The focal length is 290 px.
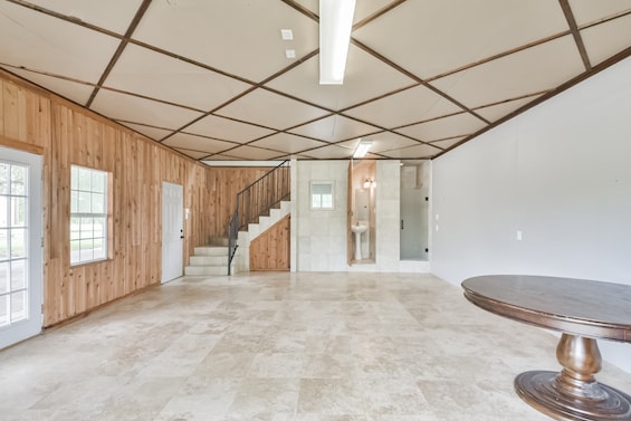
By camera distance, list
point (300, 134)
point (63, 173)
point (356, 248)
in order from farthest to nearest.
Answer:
point (356, 248) → point (300, 134) → point (63, 173)

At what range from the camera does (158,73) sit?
287cm

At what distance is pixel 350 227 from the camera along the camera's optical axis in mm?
6213

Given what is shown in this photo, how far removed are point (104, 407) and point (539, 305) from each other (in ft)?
9.78

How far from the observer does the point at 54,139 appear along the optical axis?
11.2 feet

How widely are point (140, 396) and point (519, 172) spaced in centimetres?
473

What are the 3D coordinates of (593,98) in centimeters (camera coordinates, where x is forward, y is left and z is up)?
(285, -266, 106)

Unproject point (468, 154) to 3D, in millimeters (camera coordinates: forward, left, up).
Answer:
(5237, -2724, 981)

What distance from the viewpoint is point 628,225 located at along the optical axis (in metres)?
2.48

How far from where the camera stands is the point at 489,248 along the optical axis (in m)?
4.49

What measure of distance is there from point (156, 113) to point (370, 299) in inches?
164

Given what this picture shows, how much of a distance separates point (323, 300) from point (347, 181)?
330 centimetres

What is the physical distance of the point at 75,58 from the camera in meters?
2.61

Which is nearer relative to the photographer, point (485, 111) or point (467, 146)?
point (485, 111)

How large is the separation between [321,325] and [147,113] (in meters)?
3.61

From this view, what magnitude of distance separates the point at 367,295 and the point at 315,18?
412cm

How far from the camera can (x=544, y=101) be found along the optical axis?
344 centimetres

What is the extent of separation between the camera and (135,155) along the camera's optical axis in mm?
4880

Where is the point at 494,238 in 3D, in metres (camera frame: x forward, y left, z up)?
(4.38, -2.68, -0.43)

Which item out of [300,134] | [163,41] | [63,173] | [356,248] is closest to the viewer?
[163,41]

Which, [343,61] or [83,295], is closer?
[343,61]

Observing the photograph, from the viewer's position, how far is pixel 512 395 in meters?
2.13

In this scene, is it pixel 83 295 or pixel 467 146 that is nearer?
pixel 83 295
